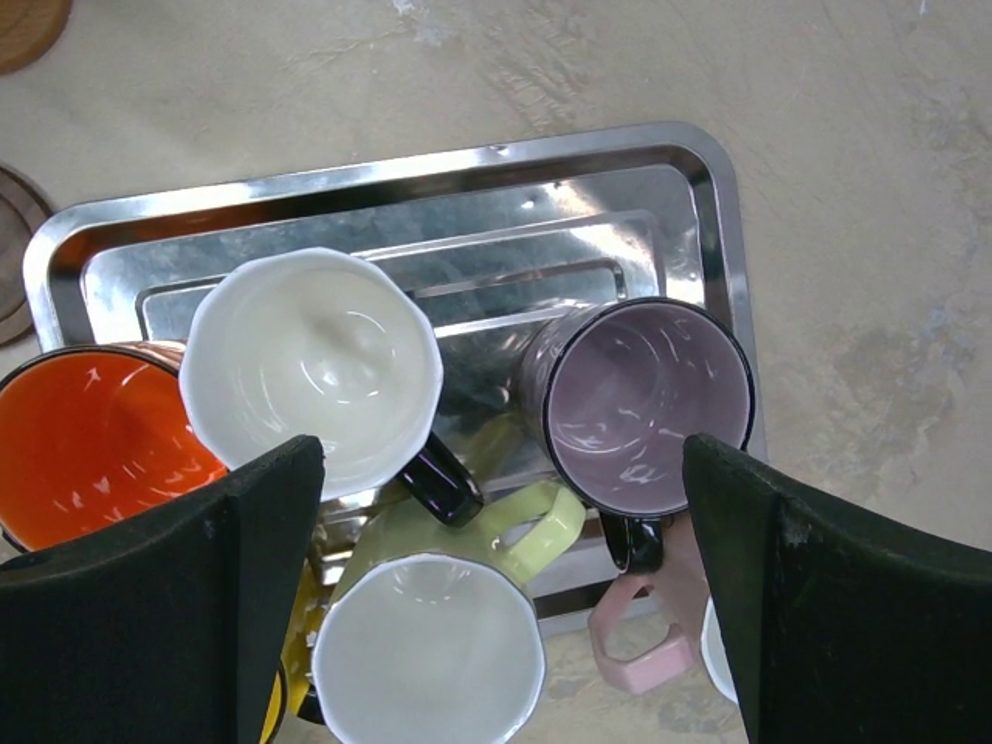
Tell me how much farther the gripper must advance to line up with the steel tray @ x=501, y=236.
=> 6.8 in.
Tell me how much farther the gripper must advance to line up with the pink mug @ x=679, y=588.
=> 0.3 in.
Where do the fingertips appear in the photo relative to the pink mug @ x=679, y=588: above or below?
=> Above.
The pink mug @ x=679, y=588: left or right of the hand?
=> Right.
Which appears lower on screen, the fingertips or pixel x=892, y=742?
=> Pixel x=892, y=742.
